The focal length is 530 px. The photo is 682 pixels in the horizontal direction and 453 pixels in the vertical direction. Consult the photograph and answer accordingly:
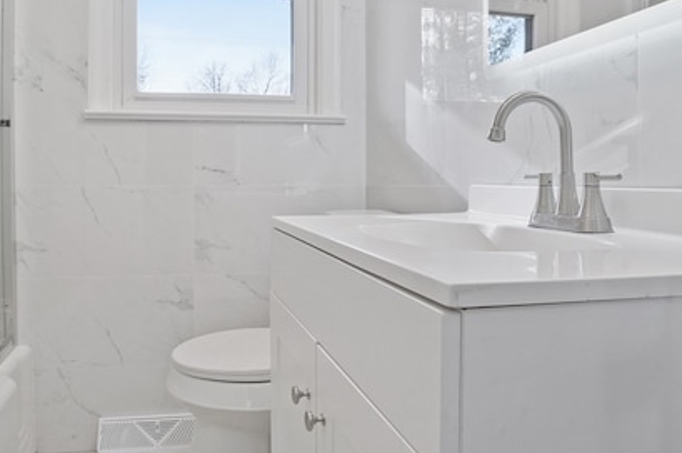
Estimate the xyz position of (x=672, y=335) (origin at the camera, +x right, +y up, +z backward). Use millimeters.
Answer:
(278, -90, -504)

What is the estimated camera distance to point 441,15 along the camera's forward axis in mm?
1445

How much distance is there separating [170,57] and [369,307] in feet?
4.64

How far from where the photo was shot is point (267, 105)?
1.78m

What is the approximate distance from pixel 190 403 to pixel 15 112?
104 cm

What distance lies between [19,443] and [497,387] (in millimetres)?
1436

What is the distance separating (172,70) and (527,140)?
3.75 ft

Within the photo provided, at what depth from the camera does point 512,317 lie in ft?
1.50

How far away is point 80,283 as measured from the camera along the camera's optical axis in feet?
5.33

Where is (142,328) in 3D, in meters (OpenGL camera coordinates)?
(-0.65, -0.33, -1.69)

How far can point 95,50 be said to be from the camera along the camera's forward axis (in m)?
1.56

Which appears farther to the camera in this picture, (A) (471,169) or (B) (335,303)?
(A) (471,169)

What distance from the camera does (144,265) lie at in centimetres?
167

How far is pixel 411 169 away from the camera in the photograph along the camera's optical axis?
5.28 ft

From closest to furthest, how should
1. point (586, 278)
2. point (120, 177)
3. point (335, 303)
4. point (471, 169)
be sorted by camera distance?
point (586, 278) < point (335, 303) < point (471, 169) < point (120, 177)

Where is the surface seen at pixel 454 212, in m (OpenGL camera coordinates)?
(0.29, 0.04, -1.42)

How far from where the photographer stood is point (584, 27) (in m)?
0.99

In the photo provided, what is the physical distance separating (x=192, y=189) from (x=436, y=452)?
138cm

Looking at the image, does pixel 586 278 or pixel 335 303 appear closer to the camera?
pixel 586 278

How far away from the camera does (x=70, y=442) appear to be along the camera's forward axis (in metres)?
1.65

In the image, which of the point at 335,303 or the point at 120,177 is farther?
the point at 120,177

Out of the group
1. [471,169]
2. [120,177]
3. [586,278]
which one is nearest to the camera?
[586,278]

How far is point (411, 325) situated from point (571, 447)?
0.51ft
